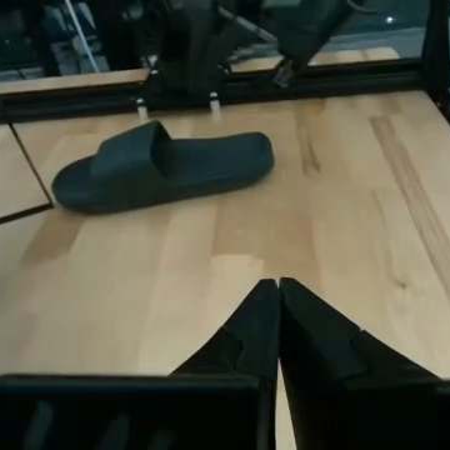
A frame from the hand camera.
1. Can you estimate how wide the black slide at pixel 150,169 actually is (meters)? A rough figure will do. Answer in JSON.
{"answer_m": 0.09}
2. Give me a length estimate for the black slide at pixel 150,169. [meters] A rough figure will do. Answer in JSON.
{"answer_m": 0.24}
